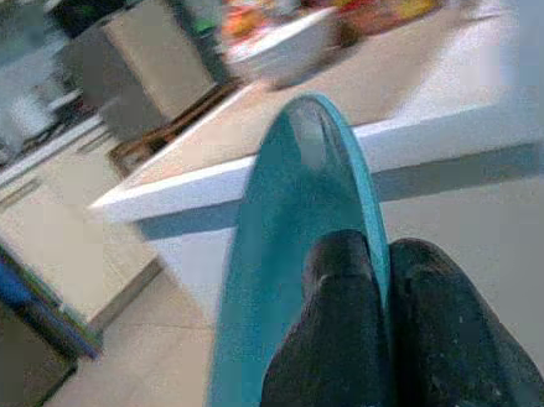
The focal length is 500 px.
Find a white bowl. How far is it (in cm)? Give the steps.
Position in the image: (281, 57)
Opposite edges: (246, 80), (334, 23)
Size in pixels = √((334 - 246)² + (80 - 23)²) = 105 px
Real size ≈ 14.0 cm
Distance from the camera = focal length × real size / size in pixels = 500 × 14.0 / 105 = 66.7 cm
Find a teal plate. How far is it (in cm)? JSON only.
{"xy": [309, 186], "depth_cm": 19.2}
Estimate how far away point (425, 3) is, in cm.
63.4
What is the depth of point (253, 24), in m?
0.808
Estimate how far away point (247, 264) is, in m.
0.236
